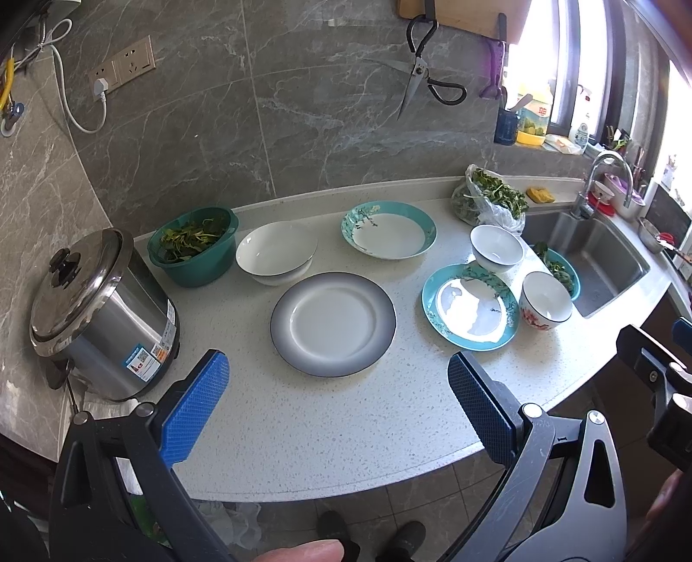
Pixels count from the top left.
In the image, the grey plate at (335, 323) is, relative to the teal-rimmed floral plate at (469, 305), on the left.
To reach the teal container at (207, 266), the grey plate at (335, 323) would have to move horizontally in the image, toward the left.
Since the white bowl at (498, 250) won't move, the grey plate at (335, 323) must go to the right in the image to meet it.
